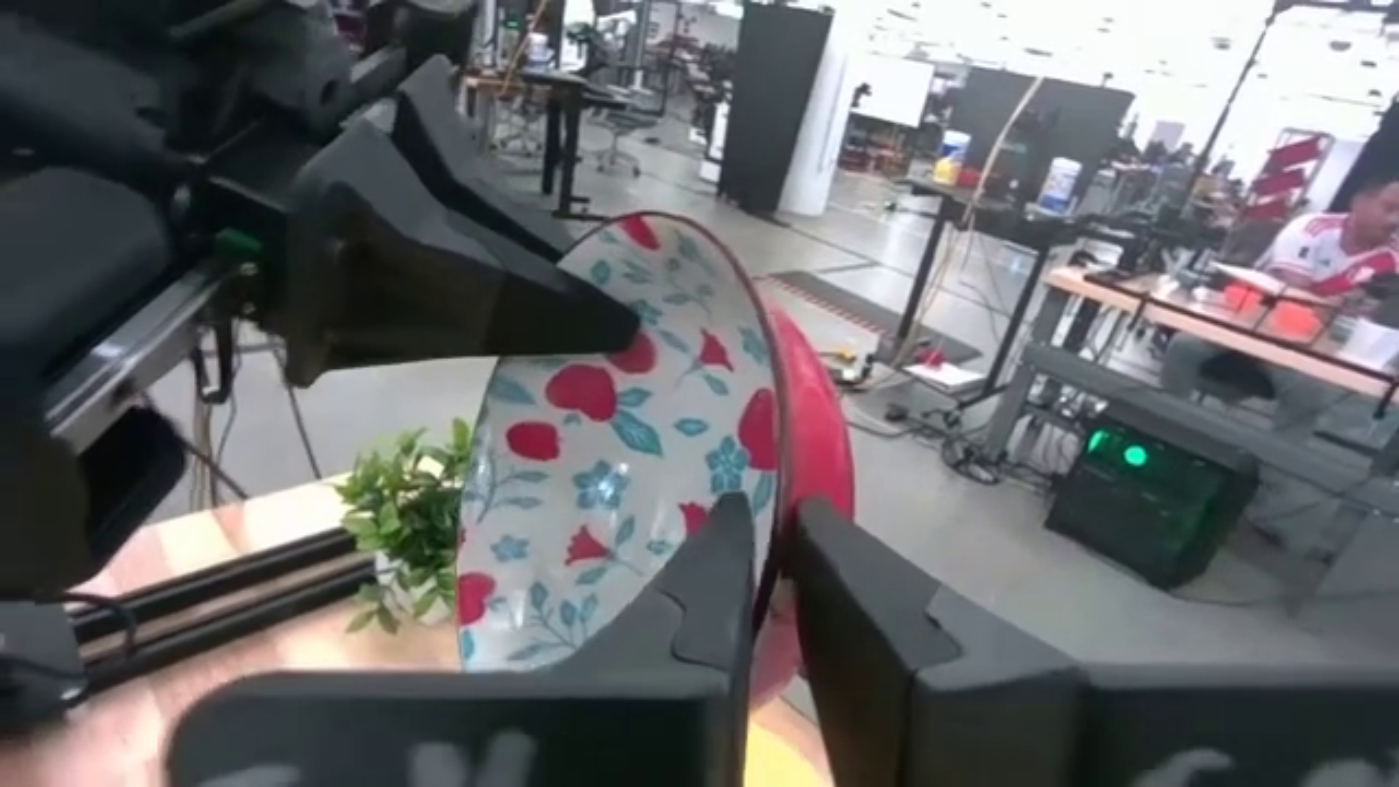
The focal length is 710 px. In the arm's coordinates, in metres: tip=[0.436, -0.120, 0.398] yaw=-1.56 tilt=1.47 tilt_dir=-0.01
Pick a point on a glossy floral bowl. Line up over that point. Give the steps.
Glossy floral bowl: pixel (628, 433)
Where the gripper would land: (770, 518)
Gap right in the image ≈ -0.023 m
Gap up in the image ≈ 0.062 m
Image right, in the arm's axes = (cos(yaw), sin(yaw)) = (cos(-1.56), sin(-1.56)) = (0.011, -1.000)
Image up, in the arm's axes = (-sin(yaw), cos(yaw)) = (1.000, 0.011)
Move = gap right × image right + gap up × image up = -0.023 × (0.011, -1.000) + 0.062 × (1.000, 0.011) = (0.062, 0.024) m
New position = tip + move = (0.436, -0.120) + (0.062, 0.024) = (0.498, -0.096) m
Distance to move = √(0.062² + 0.024²) = 0.066 m
Already lined up (within 0.02 m)? 0.066 ≥ 0.02, so no
